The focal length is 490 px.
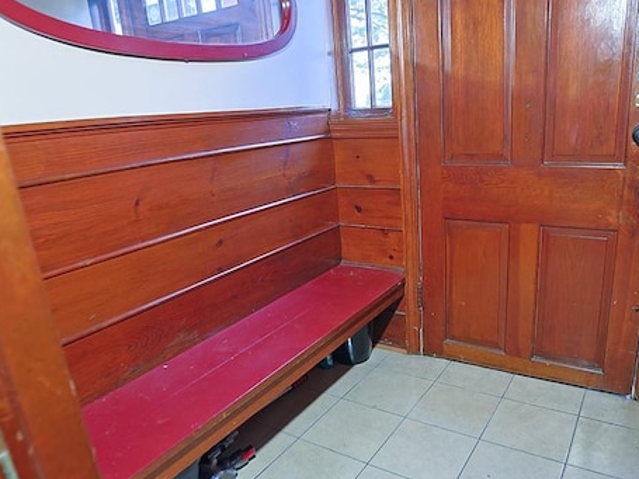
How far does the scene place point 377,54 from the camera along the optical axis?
220cm

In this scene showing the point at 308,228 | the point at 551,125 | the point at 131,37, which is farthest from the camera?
the point at 308,228

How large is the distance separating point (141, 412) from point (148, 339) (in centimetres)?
27

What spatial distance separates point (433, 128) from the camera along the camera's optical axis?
2.08m

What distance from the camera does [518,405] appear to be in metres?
1.92

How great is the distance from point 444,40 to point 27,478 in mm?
1962

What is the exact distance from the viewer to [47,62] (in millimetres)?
1307

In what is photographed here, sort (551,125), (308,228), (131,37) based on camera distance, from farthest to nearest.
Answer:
(308,228) > (551,125) > (131,37)

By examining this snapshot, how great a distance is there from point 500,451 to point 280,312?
98 centimetres

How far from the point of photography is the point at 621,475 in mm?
1501

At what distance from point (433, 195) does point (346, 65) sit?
731mm

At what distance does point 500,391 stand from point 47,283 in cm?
174

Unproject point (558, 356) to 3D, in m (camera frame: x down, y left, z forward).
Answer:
(0.51, -1.04, 2.03)

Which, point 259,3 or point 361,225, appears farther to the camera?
point 361,225

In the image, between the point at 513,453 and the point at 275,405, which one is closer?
the point at 513,453

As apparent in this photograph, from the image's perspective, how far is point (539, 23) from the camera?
1765 millimetres

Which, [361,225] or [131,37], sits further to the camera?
[361,225]

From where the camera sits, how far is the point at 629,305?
1818 millimetres

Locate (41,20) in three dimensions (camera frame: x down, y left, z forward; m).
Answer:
(-0.54, 0.68, 1.28)

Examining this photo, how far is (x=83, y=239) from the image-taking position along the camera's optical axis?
1417mm

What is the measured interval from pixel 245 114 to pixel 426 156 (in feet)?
2.60

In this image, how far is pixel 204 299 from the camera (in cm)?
177

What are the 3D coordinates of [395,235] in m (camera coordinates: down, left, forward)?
(-0.02, -0.36, 2.30)
